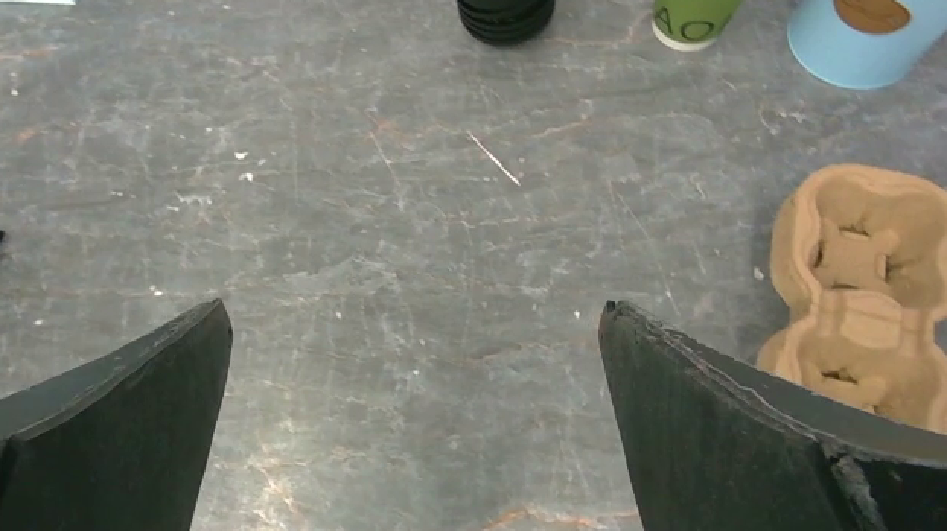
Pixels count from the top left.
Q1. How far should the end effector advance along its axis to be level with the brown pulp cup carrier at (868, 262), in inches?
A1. 7.9in.

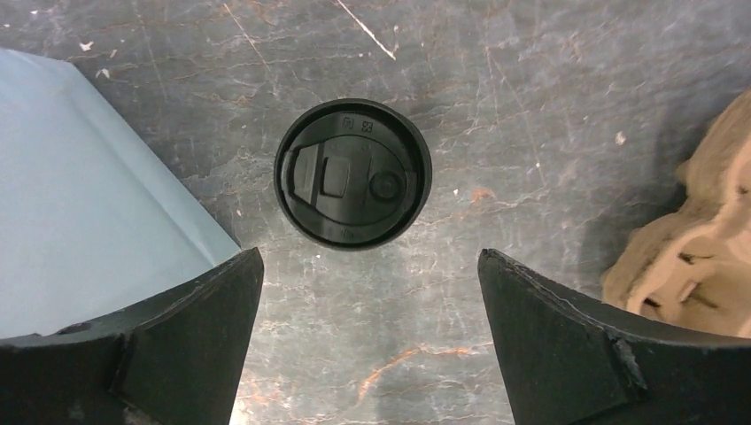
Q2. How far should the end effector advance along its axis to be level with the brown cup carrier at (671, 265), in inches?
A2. 2.3in.

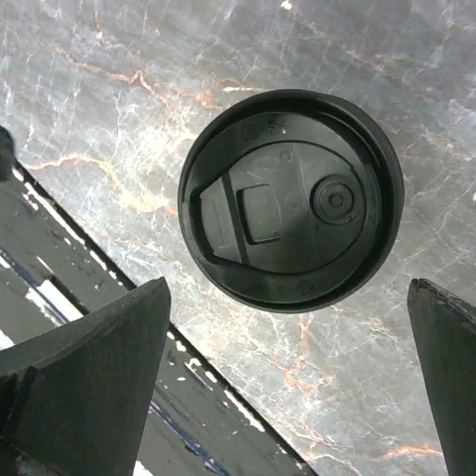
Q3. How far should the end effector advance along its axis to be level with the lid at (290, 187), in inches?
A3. 1.2in.

